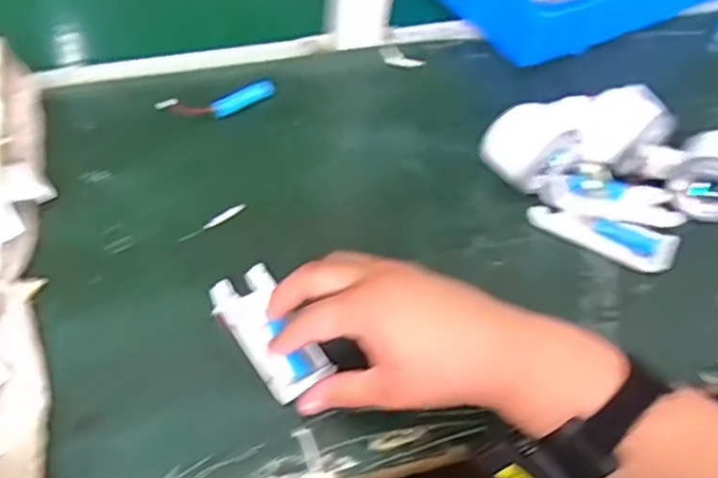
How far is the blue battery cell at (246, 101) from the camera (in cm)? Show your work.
Edge pixels: (212, 112), (275, 84)
Actual size ≈ 6.2 cm
Size in pixels = √((275 − 212)² + (112 − 84)²) = 69 px
Focal length ≈ 660 px
Distance from the camera = focal length × actual size / size in pixels = 660 × 6.2 / 69 = 59.3 cm
